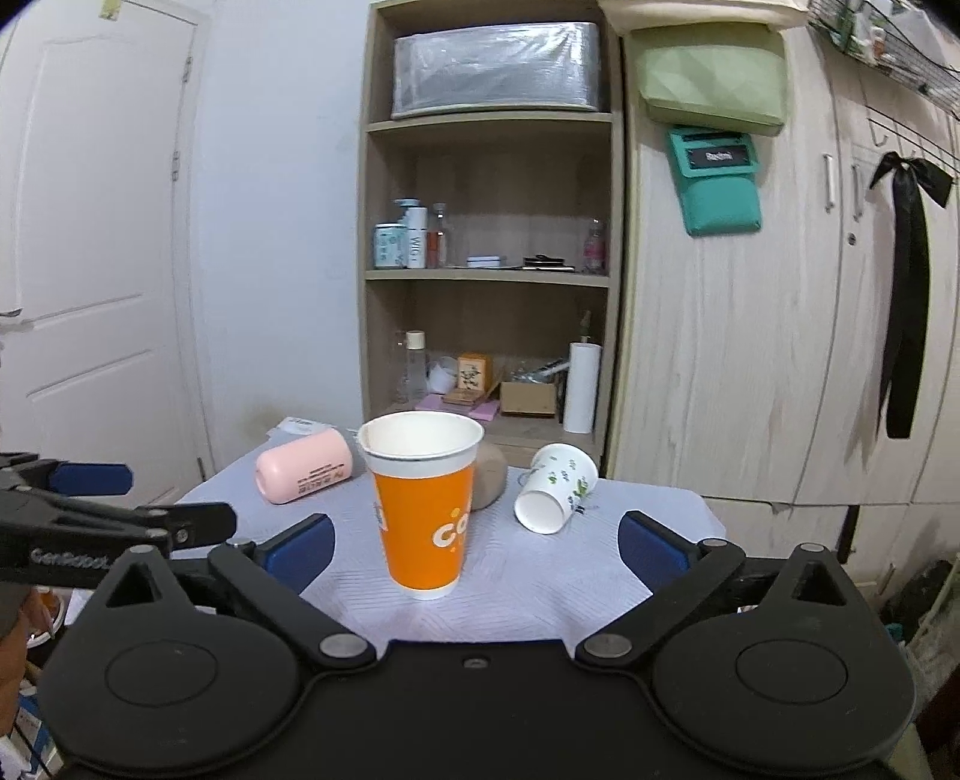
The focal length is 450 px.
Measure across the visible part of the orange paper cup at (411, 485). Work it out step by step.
Real span ≈ 13.7 cm
Edges: (396, 582), (424, 411)
Span in pixels = sqrt((424 - 396)^2 + (582 - 411)^2) = 173 px
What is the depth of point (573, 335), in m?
1.030
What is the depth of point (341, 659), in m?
0.053
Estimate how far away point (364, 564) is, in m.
0.371
